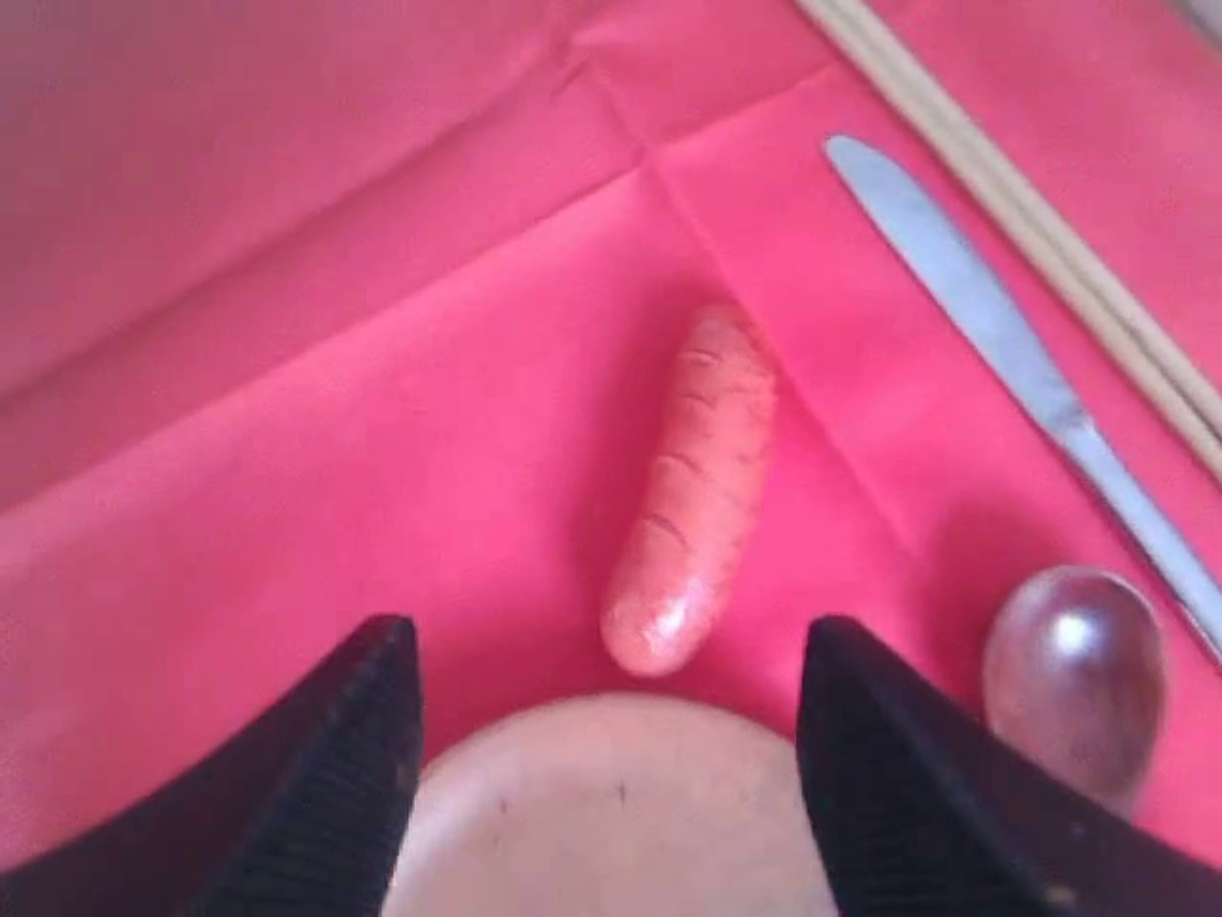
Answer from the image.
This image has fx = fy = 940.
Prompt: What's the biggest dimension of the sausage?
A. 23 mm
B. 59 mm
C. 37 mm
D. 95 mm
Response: D

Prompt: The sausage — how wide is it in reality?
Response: 27 mm

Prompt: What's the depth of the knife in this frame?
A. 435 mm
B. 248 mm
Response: B

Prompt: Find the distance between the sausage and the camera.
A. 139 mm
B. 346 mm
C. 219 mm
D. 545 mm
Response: C

